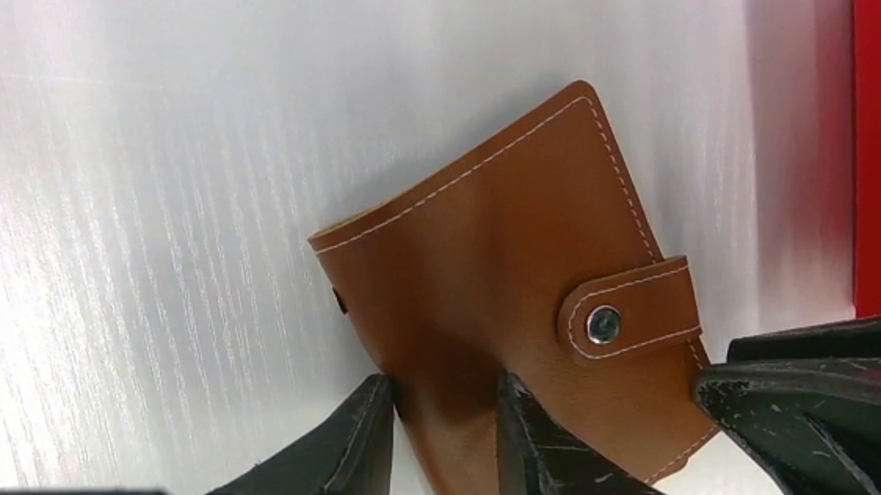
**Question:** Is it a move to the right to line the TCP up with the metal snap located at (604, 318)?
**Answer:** Yep

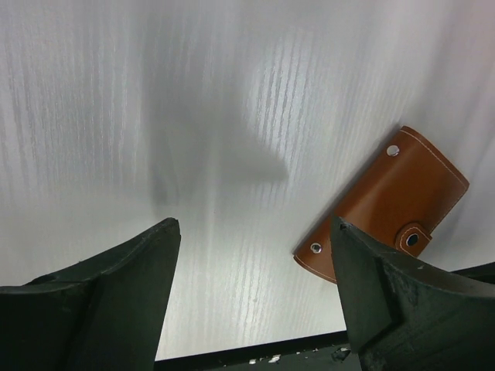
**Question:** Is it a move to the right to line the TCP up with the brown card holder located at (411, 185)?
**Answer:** Yep

